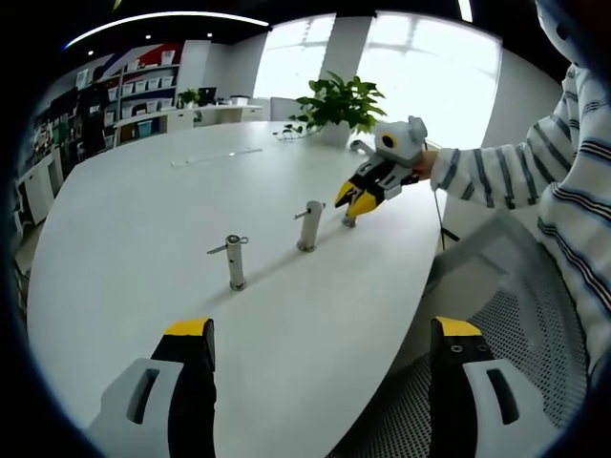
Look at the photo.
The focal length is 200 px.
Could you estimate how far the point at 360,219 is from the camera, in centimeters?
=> It's about 36.4 centimeters away.
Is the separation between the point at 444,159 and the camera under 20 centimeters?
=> No.
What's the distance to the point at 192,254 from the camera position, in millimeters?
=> Depth: 214 millimeters.
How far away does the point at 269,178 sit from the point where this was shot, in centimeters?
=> I'd estimate 42.9 centimeters.
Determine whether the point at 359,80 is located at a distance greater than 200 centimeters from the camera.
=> No.
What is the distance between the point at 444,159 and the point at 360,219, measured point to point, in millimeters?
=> They're about 194 millimeters apart.
